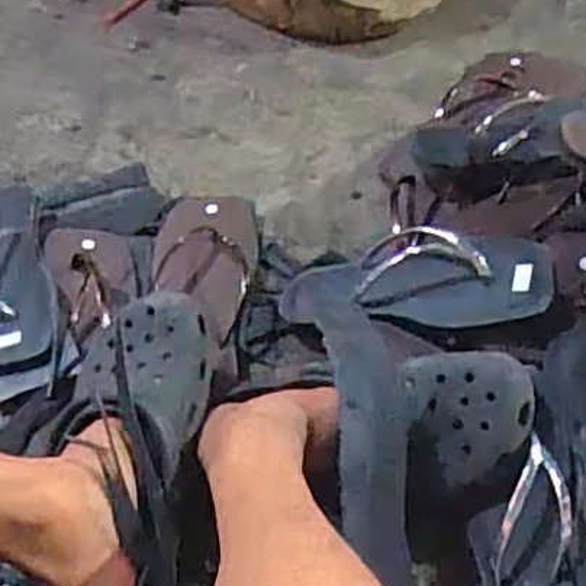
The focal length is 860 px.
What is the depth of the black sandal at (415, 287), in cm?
72.5
